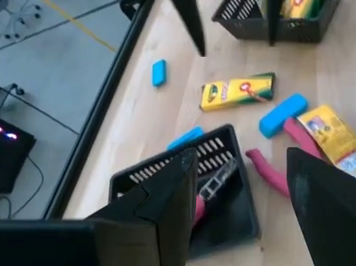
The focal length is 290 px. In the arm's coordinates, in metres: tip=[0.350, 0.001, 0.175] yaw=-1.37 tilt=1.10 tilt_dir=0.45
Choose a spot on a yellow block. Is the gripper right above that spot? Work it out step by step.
Yellow block: pixel (337, 142)
Going straight down, the gripper lands at: (325, 260)
Error right in the image: about 0.037 m
Error up in the image: about 0.090 m
Image right, in the arm's axes = (cos(yaw), sin(yaw)) = (cos(-1.37), sin(-1.37)) = (0.199, -0.980)
Image up, in the arm's axes = (-sin(yaw), cos(yaw)) = (0.980, 0.199)
Move = error right * image right + error up * image up = 0.037 * (0.199, -0.980) + 0.090 * (0.980, 0.199) = (0.096, -0.018) m
New position = tip + move = (0.350, 0.001) + (0.096, -0.018) = (0.446, -0.017) m
Distance to move = sqrt(0.096^2 + (-0.018)^2) = 0.098 m
Lined up (within 0.02 m)? 0.098 >= 0.02, so no
